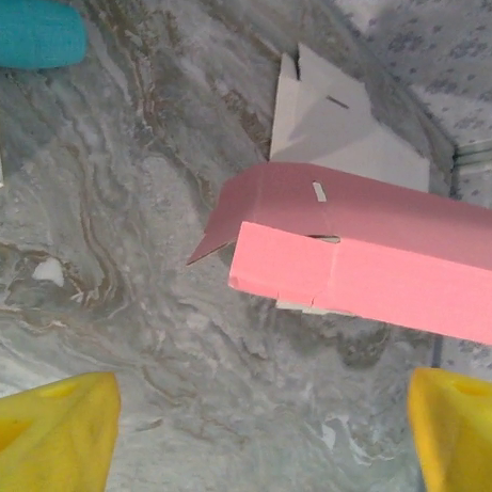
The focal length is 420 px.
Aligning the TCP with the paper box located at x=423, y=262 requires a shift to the right.
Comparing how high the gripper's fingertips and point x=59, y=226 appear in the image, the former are lower.
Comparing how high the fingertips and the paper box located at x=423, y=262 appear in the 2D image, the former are lower.
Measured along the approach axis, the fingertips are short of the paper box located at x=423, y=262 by 6.5cm.
